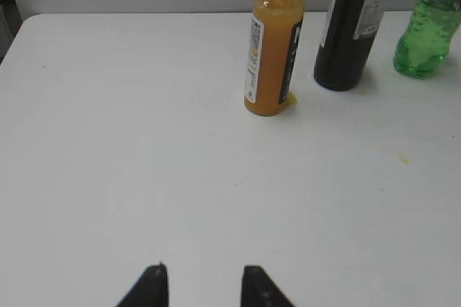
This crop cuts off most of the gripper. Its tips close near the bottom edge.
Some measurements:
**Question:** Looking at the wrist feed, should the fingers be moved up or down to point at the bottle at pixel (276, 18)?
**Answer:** The answer is up.

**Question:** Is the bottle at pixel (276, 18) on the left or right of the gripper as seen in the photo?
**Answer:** It's right for the bottle at pixel (276, 18).

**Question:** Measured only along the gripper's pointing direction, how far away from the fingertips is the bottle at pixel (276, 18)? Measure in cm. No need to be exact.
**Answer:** Still 31 centimeters.

